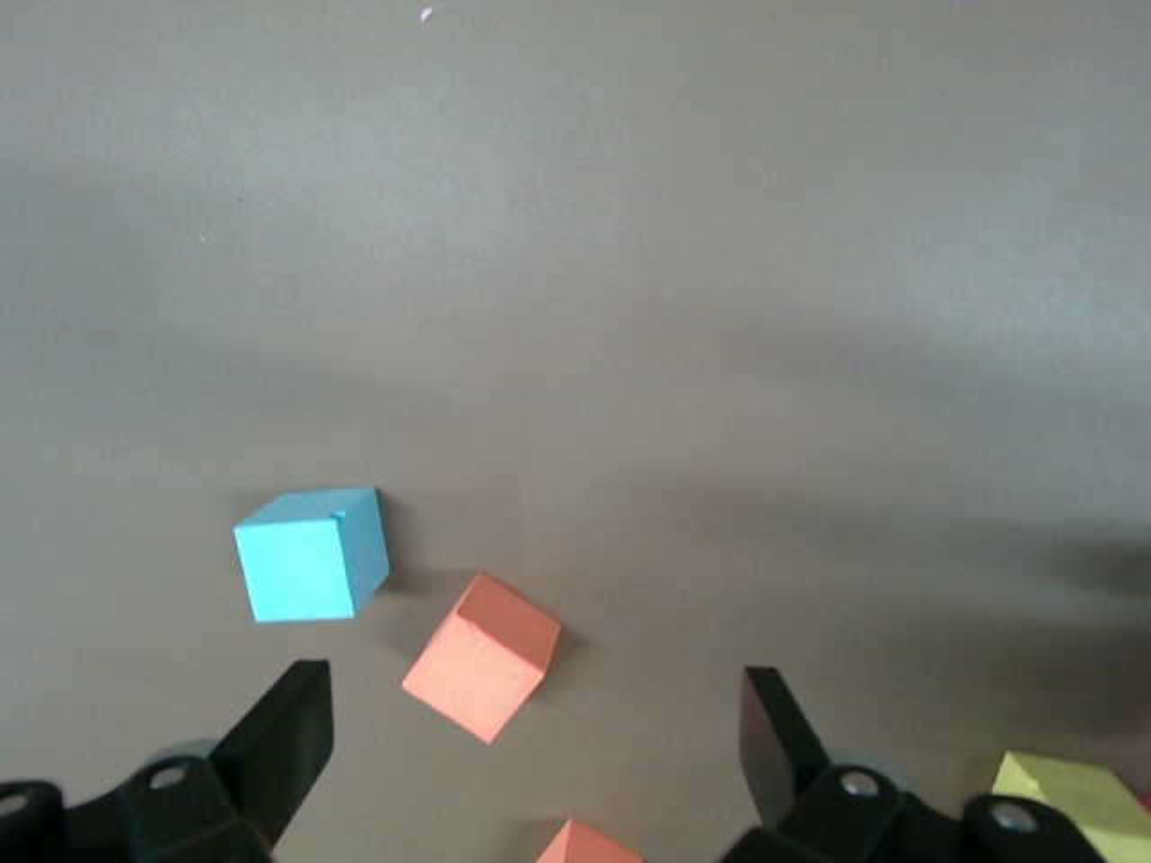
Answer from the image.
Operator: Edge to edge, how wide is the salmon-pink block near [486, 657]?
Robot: 2.5 inches
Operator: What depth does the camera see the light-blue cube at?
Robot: 15.2 inches
